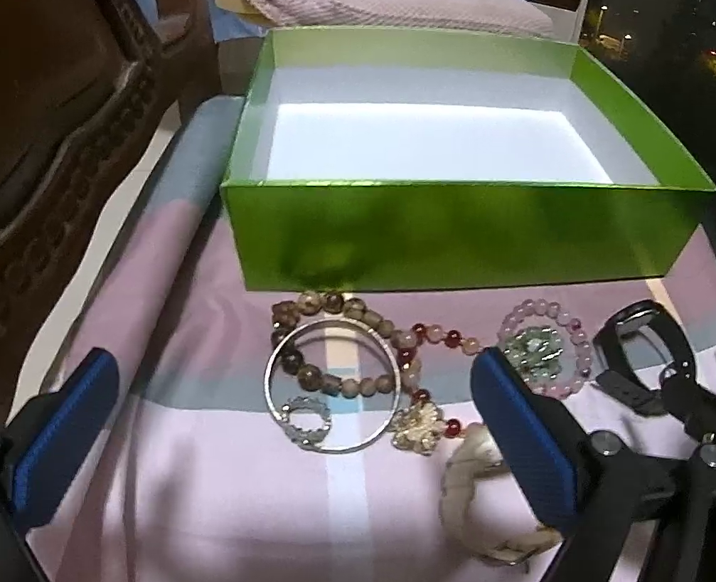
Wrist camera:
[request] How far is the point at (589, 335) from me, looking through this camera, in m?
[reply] It's roughly 0.218 m from the lens.
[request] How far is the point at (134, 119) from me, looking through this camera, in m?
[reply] The depth is 0.191 m.
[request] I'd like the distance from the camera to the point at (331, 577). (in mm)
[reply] About 142 mm from the camera.
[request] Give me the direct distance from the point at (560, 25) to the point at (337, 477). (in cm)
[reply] Just about 128.3 cm.
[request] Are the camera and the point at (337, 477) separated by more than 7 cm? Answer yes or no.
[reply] yes
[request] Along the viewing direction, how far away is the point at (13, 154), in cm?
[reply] The depth is 11.3 cm.
